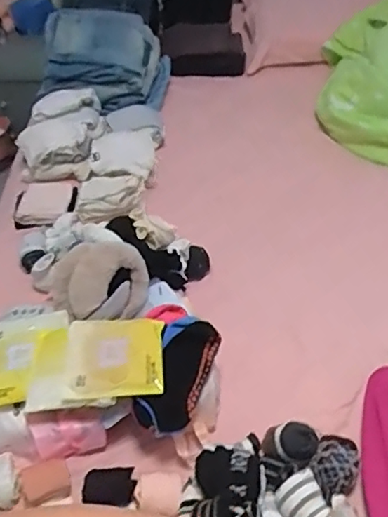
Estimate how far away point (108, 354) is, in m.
0.820
